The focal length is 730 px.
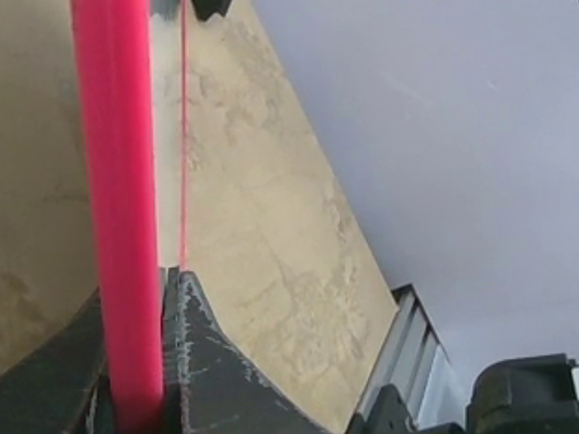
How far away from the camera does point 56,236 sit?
33.8cm

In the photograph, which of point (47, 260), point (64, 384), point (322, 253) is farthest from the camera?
point (322, 253)

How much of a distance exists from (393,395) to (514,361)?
143mm

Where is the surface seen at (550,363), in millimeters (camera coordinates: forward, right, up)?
(499, 166, -94)

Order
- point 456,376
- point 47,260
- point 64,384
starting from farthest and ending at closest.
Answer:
point 456,376, point 47,260, point 64,384

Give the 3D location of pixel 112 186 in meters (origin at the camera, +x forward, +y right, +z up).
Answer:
(0.071, -0.018, 0.003)

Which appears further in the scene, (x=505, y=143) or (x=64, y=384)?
(x=505, y=143)

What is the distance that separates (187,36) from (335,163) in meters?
0.280

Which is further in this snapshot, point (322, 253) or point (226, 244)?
point (322, 253)

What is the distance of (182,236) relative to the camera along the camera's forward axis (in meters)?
0.432

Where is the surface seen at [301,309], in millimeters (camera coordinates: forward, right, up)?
(559, 7, -69)

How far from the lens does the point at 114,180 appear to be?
0.071 m

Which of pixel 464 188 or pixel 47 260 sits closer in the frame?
pixel 47 260

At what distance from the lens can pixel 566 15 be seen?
69.4 centimetres

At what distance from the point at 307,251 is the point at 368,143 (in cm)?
21.1

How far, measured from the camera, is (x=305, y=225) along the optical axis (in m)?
0.628

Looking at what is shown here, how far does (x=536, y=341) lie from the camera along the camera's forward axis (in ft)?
2.598

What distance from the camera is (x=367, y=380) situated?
621mm

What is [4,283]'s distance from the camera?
29.7 cm

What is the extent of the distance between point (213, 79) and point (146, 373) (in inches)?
20.03

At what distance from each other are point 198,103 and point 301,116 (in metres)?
0.219

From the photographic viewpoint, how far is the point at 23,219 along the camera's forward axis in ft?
1.048

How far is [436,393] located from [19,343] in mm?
534
